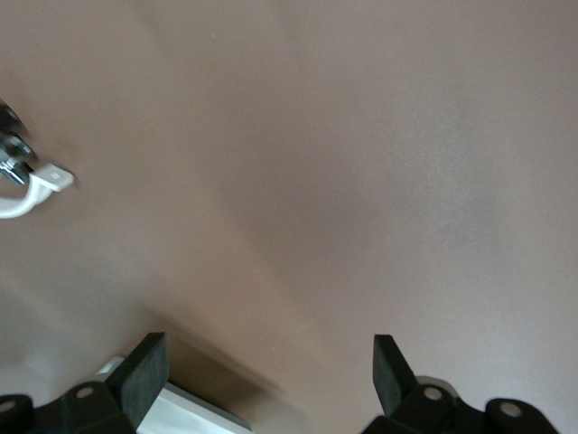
### Estimate the distance between the camera and the spot at pixel (153,271).
42.5 cm

### If I'm looking through this camera, how far away is the spot at pixel (229,50)?
26.5 cm

### what is distance of the spot at pixel (419,340) to the camera
43.6 cm

### The spot at pixel (172,404) further away than the spot at pixel (460,137)?
yes

### From this vantage point, how far off is the spot at pixel (219,409)?
61.7 cm

### Tell me how far into the scene the spot at pixel (138,378) sits, measured from the camera.
12.4 cm

### how far is it the spot at pixel (419,340) to the spot at pixel (460,137)
26.7 cm

